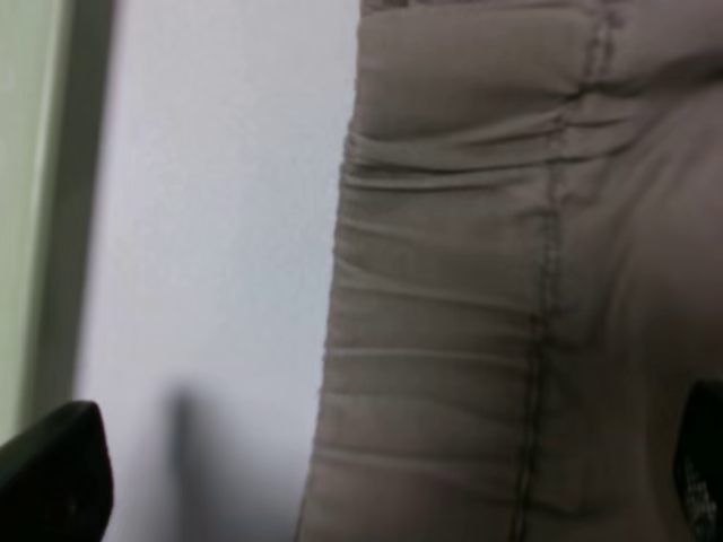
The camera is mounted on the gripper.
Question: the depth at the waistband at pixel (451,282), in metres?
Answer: Maybe 0.12 m.

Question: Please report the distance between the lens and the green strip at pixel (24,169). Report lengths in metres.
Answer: About 0.14 m.

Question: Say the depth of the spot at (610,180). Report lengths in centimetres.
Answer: I'd say 13 cm.

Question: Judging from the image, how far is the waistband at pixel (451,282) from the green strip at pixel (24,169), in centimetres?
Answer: Roughly 9 cm.

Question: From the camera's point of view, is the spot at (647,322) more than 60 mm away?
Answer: Yes.

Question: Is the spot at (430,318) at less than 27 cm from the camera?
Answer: Yes.

